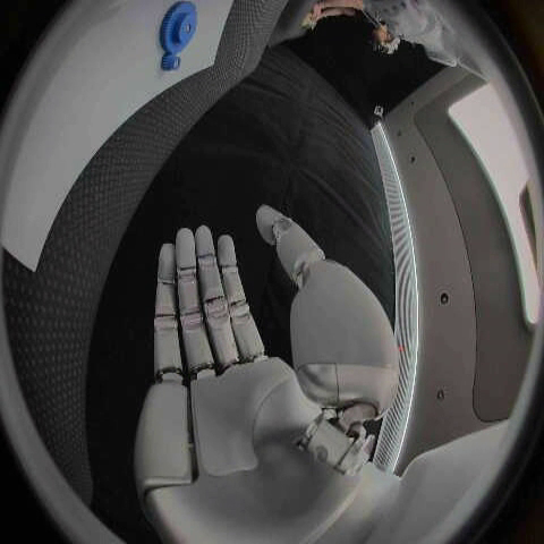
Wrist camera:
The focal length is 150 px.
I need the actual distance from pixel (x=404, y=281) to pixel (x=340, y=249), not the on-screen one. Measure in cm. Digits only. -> 100.3
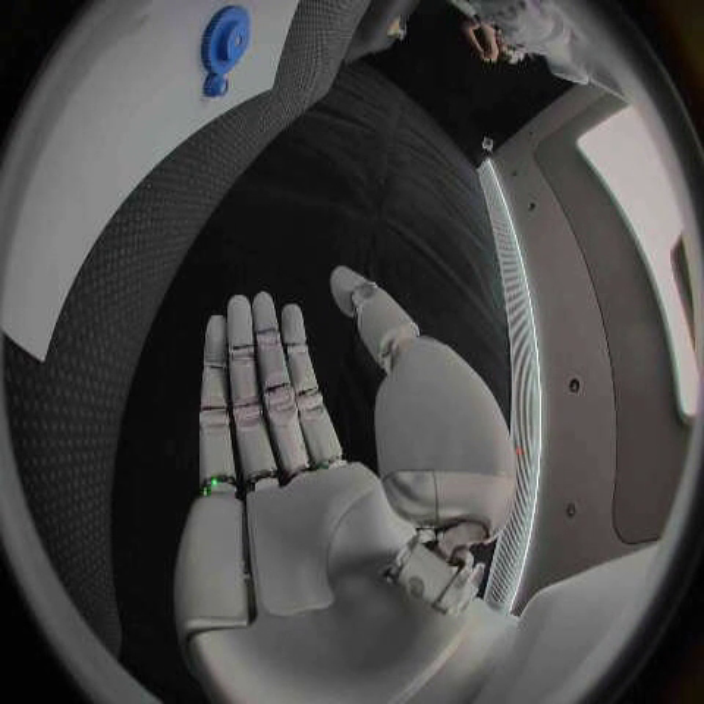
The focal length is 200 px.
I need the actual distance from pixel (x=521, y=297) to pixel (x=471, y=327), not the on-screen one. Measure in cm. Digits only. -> 87.2
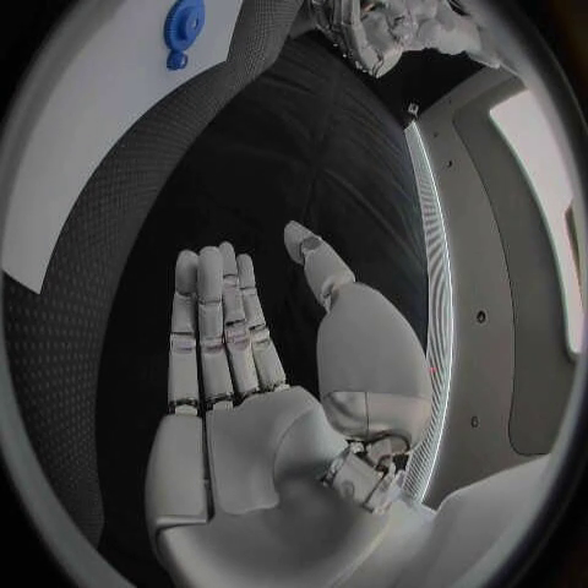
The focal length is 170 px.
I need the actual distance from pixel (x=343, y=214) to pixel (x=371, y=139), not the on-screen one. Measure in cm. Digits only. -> 100.9
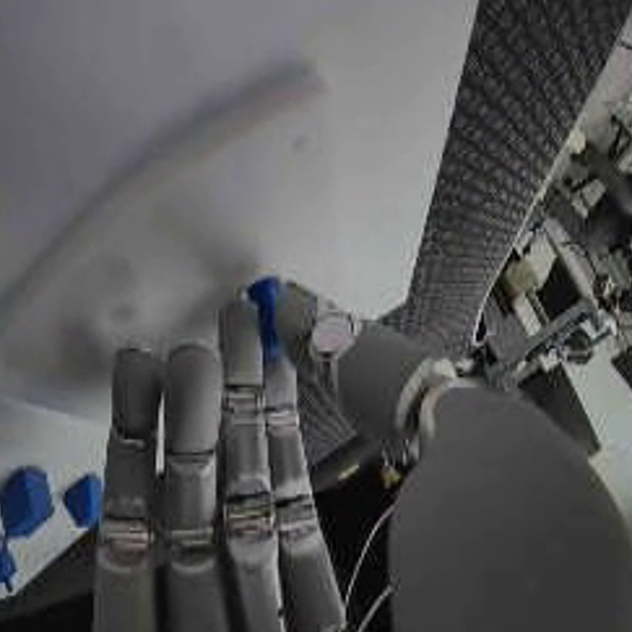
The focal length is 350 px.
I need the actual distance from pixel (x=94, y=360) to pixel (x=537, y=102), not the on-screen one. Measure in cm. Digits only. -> 19.6
